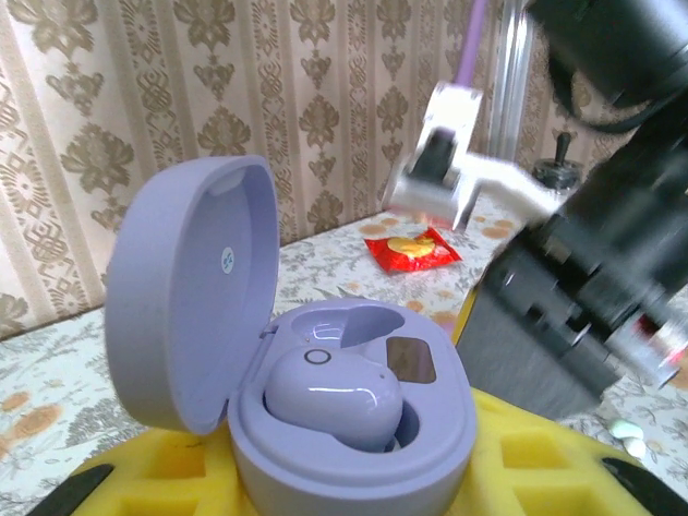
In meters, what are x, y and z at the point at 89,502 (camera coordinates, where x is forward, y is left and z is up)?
(0.054, 0.033, -0.031)

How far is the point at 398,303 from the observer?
472mm

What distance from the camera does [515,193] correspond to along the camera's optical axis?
0.170 metres

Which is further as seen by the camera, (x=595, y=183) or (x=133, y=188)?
(x=133, y=188)

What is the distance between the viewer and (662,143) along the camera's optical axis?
161mm

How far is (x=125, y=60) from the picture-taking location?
1.414 ft

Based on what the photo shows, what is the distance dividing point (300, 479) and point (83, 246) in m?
0.500

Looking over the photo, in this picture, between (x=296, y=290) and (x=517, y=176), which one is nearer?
(x=517, y=176)

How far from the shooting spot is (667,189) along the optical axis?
0.152 m

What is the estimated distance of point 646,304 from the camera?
0.445 feet

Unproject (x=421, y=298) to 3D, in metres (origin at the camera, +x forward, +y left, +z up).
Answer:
(0.479, -0.087, -0.046)

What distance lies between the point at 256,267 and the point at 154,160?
0.442 metres

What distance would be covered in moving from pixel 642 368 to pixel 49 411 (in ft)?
1.343

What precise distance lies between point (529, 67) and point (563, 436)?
0.858m

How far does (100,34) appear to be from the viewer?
41.1 cm

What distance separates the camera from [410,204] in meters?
0.182

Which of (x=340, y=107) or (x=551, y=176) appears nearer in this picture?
(x=551, y=176)

